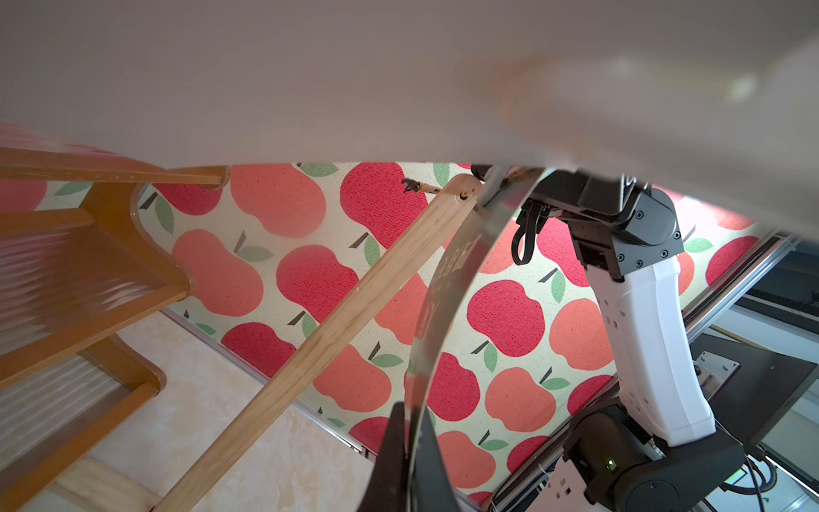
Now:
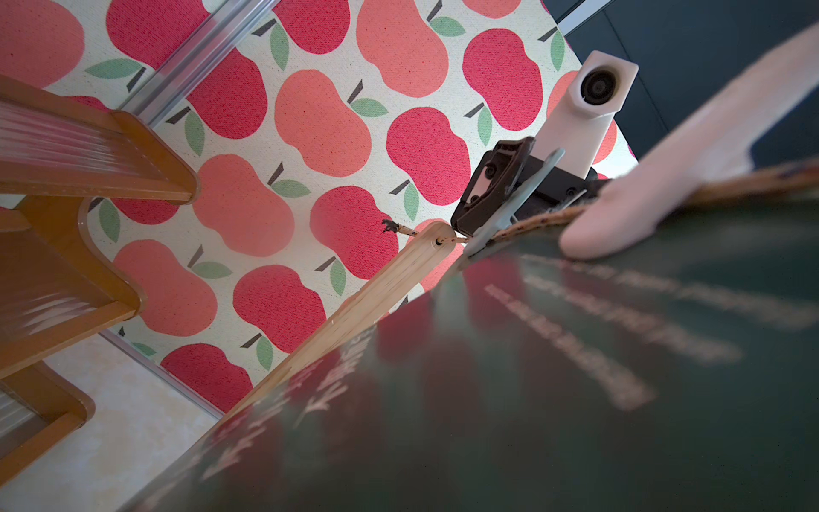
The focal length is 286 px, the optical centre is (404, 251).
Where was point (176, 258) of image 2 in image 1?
[223, 244]
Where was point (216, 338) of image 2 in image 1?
[265, 317]
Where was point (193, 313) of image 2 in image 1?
[243, 295]
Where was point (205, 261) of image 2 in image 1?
[249, 246]
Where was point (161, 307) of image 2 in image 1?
[216, 290]
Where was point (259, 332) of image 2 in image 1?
[302, 310]
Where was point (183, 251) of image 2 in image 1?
[228, 237]
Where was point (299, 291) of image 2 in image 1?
[336, 269]
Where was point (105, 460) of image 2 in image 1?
[180, 423]
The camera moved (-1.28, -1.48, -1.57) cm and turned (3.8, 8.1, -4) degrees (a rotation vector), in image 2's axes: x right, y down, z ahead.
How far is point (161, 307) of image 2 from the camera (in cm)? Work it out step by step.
In image 1: (216, 290)
Lens distortion: small
With the camera's turn undone = (216, 290) rotated by (-3.8, -8.1, 4) degrees = (146, 299)
Disparity in x = 146 - 161 = -15 px
Pixels from centre = 146 - 404 = -258 px
Depth = (focal length * move right - pixels from centre * move ahead) / disparity = (286 * (-1.28) - (-258) * (-1.57)) / (-15) = (-366.08 - 405.06) / (-15) = -771.14 / (-15) = 51.4 cm
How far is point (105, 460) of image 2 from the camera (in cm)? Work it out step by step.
In image 1: (180, 423)
Lens distortion: small, but non-square pixels can throw off triangulation
Depth ≈ 34.3 cm
